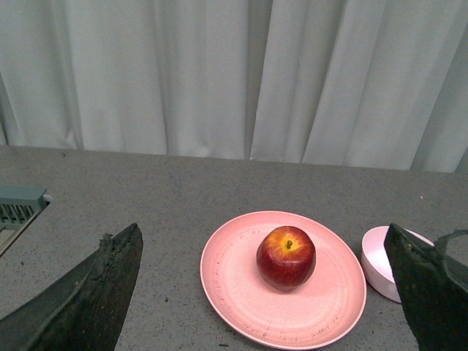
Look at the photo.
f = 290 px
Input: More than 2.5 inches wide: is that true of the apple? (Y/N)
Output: Y
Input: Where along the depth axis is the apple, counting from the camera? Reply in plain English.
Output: From the lens, the apple is about 14.5 inches away.
